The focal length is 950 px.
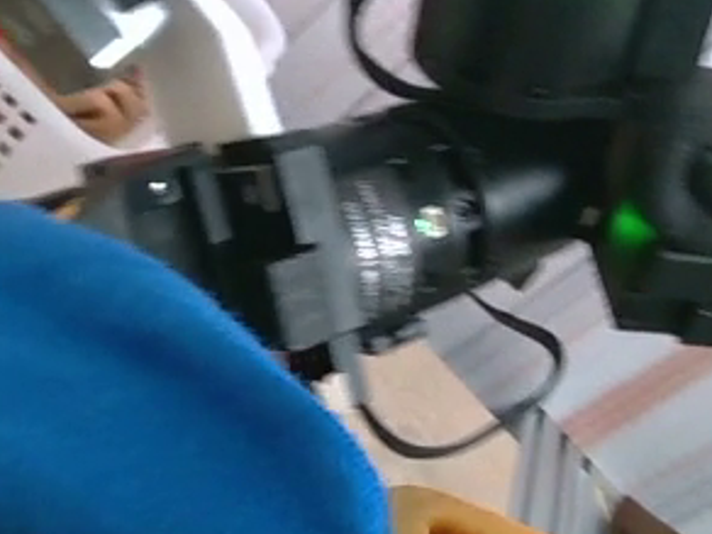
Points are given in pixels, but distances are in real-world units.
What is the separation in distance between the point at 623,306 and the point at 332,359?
0.093 metres

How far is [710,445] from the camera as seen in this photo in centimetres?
79.2

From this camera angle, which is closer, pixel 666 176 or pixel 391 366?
pixel 666 176

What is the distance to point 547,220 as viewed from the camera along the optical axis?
10.18 inches

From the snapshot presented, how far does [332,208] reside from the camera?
0.657 feet

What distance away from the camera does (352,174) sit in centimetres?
22.8

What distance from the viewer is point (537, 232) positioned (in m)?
0.257

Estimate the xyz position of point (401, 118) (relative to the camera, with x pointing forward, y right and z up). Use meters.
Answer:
(0.250, 0.012, 0.040)

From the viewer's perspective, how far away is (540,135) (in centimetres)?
25.4

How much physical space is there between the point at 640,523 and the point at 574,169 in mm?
573

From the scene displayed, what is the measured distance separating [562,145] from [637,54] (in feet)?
0.114

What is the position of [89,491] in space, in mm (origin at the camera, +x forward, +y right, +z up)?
(79, -22, -18)

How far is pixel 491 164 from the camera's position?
9.69 inches

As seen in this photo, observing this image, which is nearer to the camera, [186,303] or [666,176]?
[186,303]

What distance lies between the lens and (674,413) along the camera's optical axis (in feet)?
2.584

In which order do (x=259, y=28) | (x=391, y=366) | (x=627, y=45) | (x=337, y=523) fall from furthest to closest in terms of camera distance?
(x=391, y=366) > (x=259, y=28) > (x=627, y=45) > (x=337, y=523)

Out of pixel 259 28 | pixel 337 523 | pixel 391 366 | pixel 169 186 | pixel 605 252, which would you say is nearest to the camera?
pixel 337 523

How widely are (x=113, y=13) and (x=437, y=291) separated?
10.4cm

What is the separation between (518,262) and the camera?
0.847 feet

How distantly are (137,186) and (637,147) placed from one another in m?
0.130

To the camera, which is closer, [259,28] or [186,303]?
[186,303]

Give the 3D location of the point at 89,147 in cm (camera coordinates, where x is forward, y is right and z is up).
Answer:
(39.3, -11.1, 5.0)

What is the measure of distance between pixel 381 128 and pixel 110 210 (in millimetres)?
82
